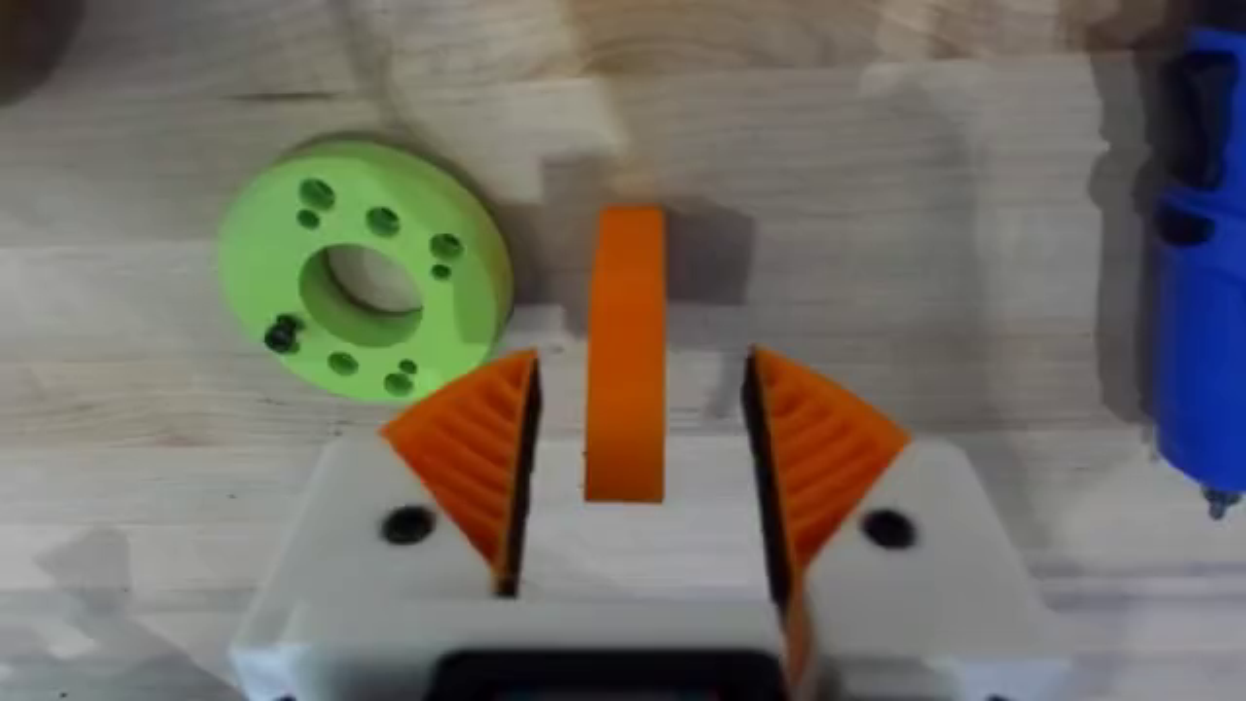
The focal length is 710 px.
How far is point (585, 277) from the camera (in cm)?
23.8
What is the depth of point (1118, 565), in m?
0.31
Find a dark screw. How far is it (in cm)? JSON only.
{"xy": [409, 524], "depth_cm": 12.3}
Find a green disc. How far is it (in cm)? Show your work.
Pixel: (353, 193)
Edges: (234, 205), (497, 336)
Apparent size = √((497 − 234)² + (336 − 205)²) = 294 px
Real size ≈ 8.4 cm
Distance from the camera = focal length × real size ÷ apparent size = 710 × 8.4 ÷ 294 = 20.3 cm
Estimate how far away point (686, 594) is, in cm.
33.2
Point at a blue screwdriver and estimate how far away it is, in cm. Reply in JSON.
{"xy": [1200, 226], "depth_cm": 18.7}
